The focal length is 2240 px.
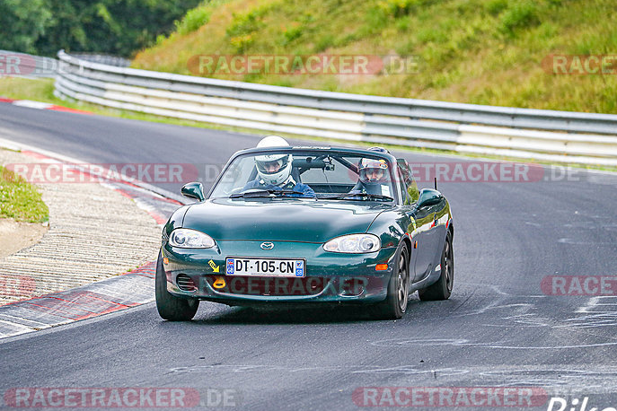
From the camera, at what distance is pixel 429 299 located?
67.9ft

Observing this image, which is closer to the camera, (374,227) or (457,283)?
(374,227)

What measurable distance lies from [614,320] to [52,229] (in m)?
10.2

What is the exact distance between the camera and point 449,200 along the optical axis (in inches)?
1381

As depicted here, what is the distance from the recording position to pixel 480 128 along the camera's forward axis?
158 ft

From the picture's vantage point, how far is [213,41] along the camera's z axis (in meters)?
75.0

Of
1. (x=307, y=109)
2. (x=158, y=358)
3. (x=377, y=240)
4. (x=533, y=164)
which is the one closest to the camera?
(x=158, y=358)

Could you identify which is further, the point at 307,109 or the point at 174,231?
the point at 307,109

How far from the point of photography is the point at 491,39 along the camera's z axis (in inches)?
2522

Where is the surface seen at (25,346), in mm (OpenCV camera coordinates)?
(-1970, 985, 15624)

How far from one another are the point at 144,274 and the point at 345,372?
28.3ft

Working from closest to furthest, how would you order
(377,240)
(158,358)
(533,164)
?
1. (158,358)
2. (377,240)
3. (533,164)

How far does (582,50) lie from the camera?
58.6m

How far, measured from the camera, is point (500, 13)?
66.5 metres

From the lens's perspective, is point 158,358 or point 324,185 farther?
point 324,185

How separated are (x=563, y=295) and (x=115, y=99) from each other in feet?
132

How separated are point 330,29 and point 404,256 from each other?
2108 inches

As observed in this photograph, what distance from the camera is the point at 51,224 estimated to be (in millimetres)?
26758

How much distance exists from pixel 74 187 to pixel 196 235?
16178mm

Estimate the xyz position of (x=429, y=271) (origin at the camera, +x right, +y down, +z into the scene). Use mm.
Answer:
(1077, 586, 19944)

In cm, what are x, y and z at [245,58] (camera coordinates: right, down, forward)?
(-200, -466, 7122)

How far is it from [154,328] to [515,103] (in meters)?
39.7

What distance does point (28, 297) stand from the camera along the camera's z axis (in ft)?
63.1
